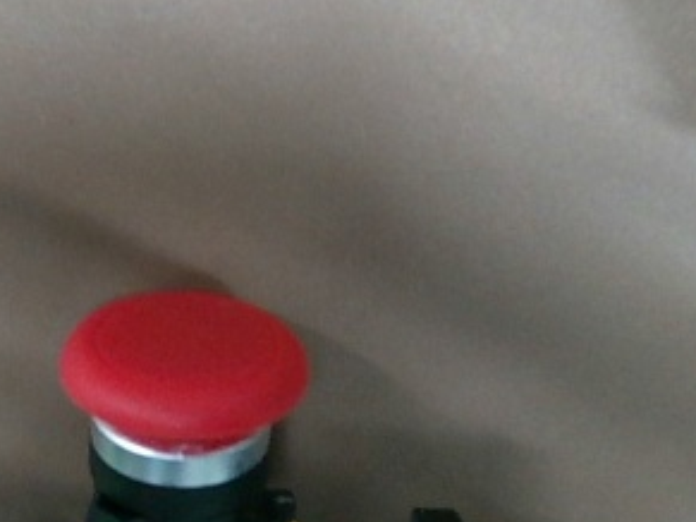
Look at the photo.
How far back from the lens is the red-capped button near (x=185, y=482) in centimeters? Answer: Approximately 14 cm
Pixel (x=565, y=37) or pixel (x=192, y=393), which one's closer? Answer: Pixel (x=192, y=393)
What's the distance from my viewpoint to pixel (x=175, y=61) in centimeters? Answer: Approximately 15 cm
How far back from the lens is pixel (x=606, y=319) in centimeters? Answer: Approximately 18 cm
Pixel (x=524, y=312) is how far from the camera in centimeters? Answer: Approximately 17 cm
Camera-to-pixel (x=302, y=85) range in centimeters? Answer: Approximately 15 cm
